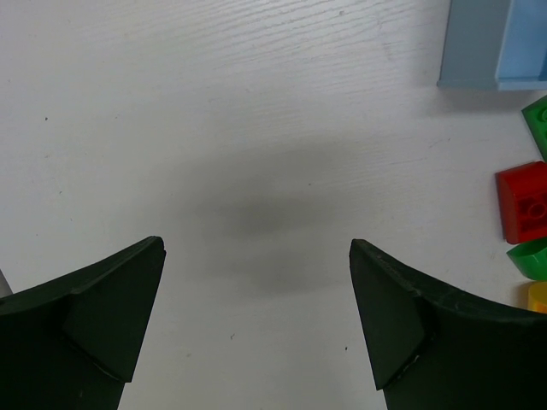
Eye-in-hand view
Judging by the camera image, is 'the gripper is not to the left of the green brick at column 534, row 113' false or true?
false
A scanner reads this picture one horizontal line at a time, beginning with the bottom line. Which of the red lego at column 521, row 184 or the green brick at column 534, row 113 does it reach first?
the red lego
